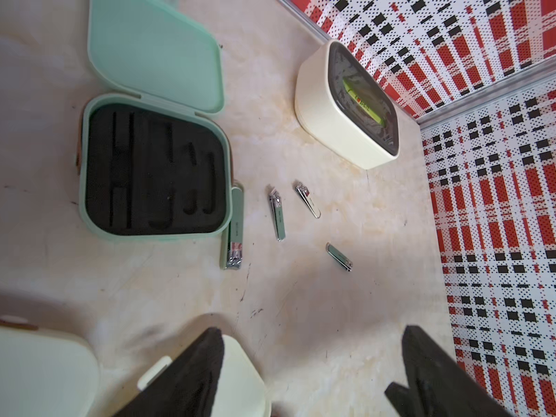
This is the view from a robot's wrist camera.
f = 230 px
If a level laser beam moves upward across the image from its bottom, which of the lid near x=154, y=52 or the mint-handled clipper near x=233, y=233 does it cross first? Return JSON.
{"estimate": "the mint-handled clipper"}
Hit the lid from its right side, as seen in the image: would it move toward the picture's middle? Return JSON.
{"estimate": "no"}
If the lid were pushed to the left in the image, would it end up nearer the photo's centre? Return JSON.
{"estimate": "no"}
